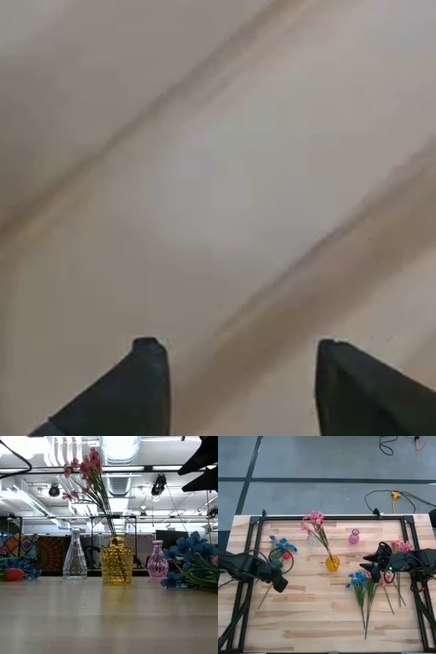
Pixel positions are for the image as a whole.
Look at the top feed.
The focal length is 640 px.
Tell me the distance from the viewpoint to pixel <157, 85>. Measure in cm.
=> Looks like 16.1 centimetres.
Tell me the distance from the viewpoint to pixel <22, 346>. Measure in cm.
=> Looks like 15.3 centimetres.
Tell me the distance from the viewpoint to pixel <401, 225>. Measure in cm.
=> Looks like 18.2 centimetres.
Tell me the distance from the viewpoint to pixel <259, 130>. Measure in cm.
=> Looks like 16.9 centimetres.
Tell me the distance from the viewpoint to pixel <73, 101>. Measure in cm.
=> Looks like 15.5 centimetres.
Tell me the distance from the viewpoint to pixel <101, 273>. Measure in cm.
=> Looks like 15.8 centimetres.
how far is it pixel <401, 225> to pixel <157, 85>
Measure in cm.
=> About 7.8 centimetres.
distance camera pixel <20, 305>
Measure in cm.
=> The depth is 15.3 centimetres.
